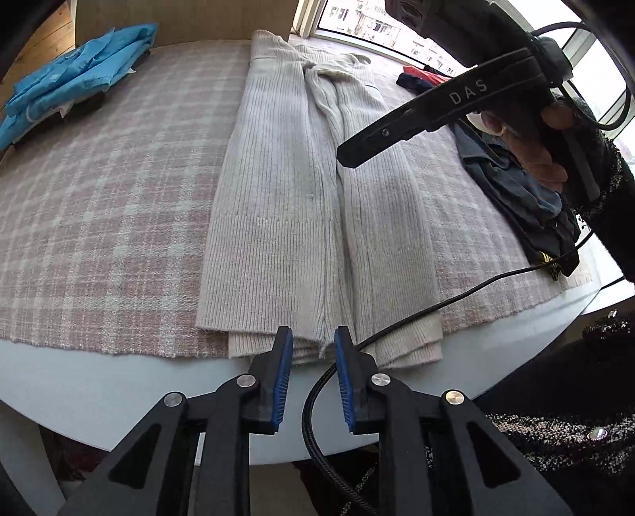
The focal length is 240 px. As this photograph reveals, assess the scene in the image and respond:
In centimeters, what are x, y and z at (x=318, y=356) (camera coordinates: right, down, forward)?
(0.3, 5.5, 14.7)

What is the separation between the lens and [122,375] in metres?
0.114

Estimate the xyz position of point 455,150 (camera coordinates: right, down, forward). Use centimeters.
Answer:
(22.7, -19.1, 31.2)

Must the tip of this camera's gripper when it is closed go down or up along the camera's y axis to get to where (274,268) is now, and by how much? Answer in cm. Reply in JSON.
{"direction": "up", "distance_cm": 3.5}

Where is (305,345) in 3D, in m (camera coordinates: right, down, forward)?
(-0.005, 0.047, 0.146)

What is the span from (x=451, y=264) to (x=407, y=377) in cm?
12.0

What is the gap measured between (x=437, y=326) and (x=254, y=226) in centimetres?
15.0

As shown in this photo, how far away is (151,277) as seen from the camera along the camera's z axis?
14.3 cm

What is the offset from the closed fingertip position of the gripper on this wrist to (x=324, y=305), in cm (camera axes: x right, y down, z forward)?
(0.7, -1.2, 2.4)

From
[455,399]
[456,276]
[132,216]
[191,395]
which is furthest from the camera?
[456,276]

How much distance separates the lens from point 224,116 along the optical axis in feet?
0.694

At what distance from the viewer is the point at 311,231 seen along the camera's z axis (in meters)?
0.167

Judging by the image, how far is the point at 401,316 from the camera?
160 millimetres

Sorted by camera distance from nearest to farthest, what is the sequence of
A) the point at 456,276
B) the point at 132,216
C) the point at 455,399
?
the point at 455,399 < the point at 132,216 < the point at 456,276

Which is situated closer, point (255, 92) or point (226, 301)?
point (226, 301)

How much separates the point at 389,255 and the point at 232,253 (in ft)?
0.360

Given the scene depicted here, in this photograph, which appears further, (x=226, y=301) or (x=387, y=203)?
(x=387, y=203)

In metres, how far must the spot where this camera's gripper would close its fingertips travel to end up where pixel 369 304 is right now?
0.047

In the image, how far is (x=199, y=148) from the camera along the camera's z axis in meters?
0.190

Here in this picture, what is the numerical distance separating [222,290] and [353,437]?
13.3 centimetres

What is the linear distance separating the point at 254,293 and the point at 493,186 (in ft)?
1.249

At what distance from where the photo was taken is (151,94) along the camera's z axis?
0.657 ft

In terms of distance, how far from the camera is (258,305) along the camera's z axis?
0.142 meters

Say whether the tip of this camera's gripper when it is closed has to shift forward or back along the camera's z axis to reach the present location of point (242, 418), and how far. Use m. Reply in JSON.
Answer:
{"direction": "back", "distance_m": 0.070}

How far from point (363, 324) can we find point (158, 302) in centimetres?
13.7

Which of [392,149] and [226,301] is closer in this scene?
[226,301]

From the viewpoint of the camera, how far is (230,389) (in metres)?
0.068
